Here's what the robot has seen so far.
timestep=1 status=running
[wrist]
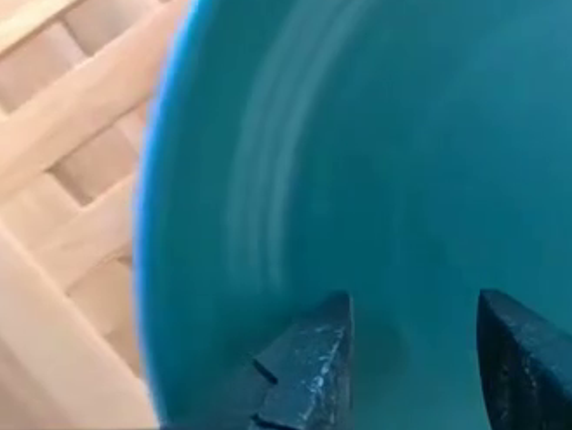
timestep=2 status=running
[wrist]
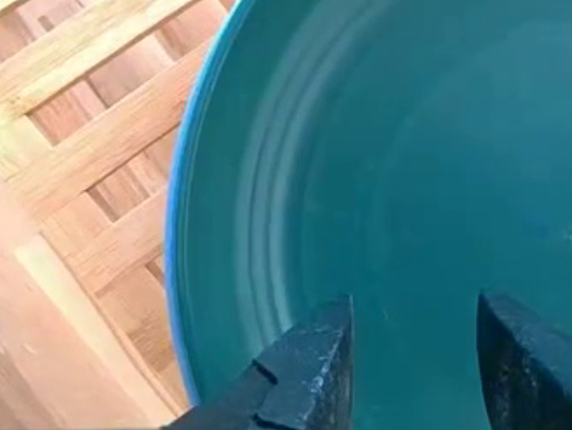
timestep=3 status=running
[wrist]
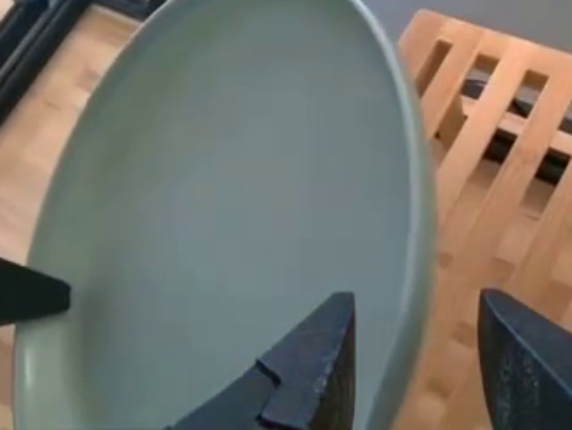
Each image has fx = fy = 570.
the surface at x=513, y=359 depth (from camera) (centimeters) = 8
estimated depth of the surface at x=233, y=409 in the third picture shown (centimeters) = 6
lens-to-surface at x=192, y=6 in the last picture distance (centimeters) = 21
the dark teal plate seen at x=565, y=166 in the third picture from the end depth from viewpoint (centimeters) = 12
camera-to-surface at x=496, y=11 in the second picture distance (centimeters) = 14
